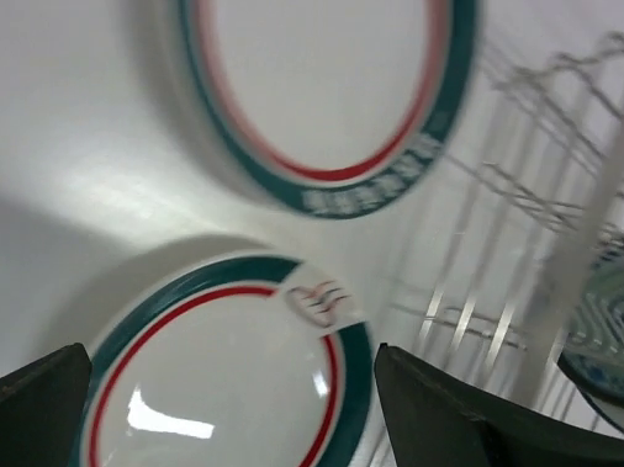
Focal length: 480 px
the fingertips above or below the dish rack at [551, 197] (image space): Below
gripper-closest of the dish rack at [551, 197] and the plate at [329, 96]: The plate
